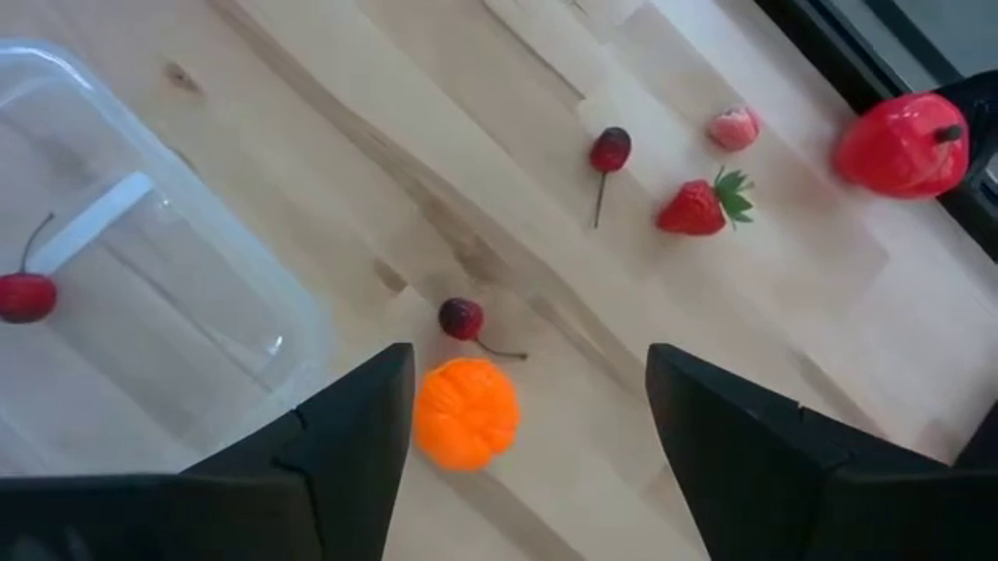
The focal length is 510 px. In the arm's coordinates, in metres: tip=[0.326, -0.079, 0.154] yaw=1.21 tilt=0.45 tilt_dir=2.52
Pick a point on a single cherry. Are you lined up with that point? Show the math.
Single cherry: at (22, 295)
Going straight down, the gripper lands at: (480, 336)
Error right in the image ≈ -0.201 m
Error up in the image ≈ 0.019 m
Image right, in the arm's axes = (cos(yaw), sin(yaw)) = (cos(1.21), sin(1.21)) = (0.353, 0.936)
Image up, in the arm's axes = (-sin(yaw), cos(yaw)) = (-0.936, 0.353)
Move = error right × image right + error up × image up = -0.201 × (0.353, 0.936) + 0.019 × (-0.936, 0.353) = (-0.089, -0.181) m
Goal = tip + move = (0.326, -0.079) + (-0.089, -0.181) = (0.237, -0.260) m
Distance to move = √((-0.089)² + (-0.181)²) = 0.202 m
Lined up (within 0.02 m)? 0.202 ≥ 0.02, so no
